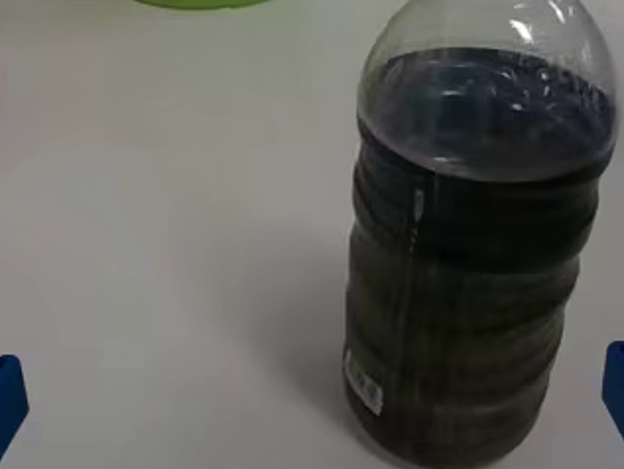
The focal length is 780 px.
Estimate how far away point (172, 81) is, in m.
0.468
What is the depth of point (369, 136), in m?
0.203
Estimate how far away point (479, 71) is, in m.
0.182
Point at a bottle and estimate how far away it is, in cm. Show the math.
Pixel: (487, 134)
Edges: (361, 151), (605, 166)
Size in the image = sqrt((605 - 361)^2 + (166 - 151)^2) = 244 px
Physical size ≈ 6.2 cm
Depth = focal length * physical size / size in the image = 780 * 6.2 / 244 = 19.8 cm
